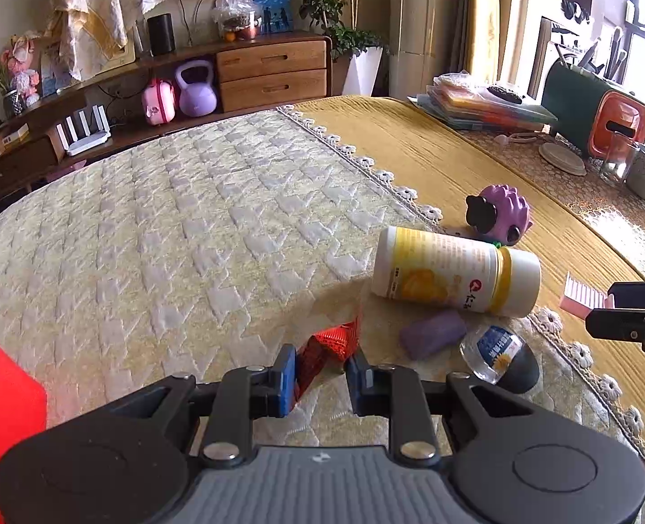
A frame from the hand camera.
Question: Is it the spot at (252, 53) or the spot at (110, 187) that's farther from the camera?
Answer: spot at (252, 53)

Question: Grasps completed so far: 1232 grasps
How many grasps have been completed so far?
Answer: 1232 grasps

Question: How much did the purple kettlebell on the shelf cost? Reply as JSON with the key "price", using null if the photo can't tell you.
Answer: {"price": null}

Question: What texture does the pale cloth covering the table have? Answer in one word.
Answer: Quilted

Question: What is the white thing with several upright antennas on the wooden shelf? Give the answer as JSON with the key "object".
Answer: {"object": "Wi-Fi router"}

Question: Which is closer to where the photo was taken from, the spot at (169, 125) or the spot seen at (189, 224)?
Answer: spot seen at (189, 224)

Question: is the spot at (563, 391) nearer to camera compared to the spot at (133, 303)
Write 1 for yes and 0 for no.
Answer: 1

